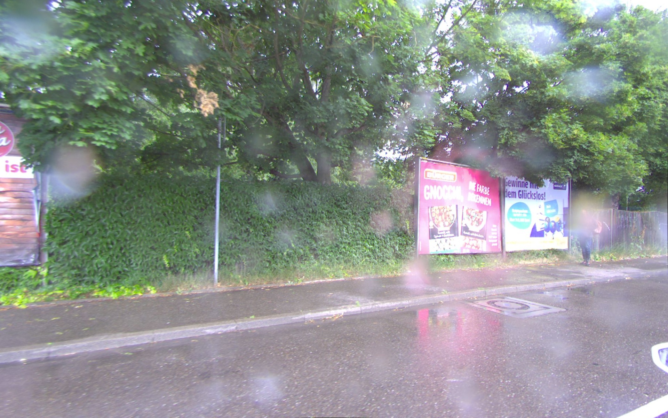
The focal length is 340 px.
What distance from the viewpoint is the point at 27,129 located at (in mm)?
5129

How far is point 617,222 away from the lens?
1532 cm

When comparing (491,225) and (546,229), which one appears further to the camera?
(546,229)

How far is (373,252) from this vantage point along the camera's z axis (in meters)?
9.03

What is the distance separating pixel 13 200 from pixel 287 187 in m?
4.83

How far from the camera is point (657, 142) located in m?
14.4

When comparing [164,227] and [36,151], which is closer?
[36,151]

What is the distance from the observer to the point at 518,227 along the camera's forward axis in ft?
39.3

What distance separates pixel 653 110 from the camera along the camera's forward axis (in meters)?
11.0

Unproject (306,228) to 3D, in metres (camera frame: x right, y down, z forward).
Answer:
(-0.72, 0.39, 8.27)

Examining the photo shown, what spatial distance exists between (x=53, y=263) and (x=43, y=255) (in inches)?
8.1

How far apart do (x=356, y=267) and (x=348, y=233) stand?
0.87 meters

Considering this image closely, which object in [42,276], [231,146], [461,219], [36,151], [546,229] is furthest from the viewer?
[546,229]

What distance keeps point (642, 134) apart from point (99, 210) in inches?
667

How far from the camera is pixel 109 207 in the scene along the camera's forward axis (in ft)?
20.6

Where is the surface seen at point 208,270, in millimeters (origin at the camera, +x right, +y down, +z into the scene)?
(-2684, 1184, 7184)

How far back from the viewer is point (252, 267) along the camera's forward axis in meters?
7.50

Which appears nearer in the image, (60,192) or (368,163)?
(60,192)

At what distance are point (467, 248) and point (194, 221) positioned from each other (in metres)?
7.97

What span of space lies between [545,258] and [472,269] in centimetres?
412

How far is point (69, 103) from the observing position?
380 cm

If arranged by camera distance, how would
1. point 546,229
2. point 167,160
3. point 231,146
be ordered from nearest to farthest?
1. point 231,146
2. point 167,160
3. point 546,229

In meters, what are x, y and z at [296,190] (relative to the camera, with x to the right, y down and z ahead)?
(-0.96, -0.48, 8.16)
